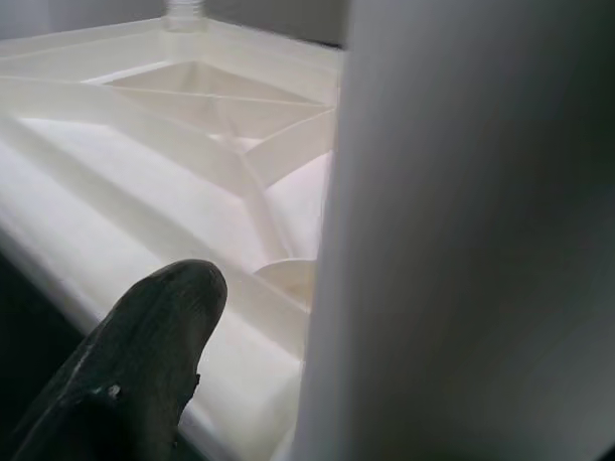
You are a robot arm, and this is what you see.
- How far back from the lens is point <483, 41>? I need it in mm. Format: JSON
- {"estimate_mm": 53}
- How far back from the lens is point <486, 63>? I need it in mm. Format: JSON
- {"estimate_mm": 55}
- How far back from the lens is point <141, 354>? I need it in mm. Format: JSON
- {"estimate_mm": 63}
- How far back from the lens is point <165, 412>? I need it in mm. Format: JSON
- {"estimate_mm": 69}
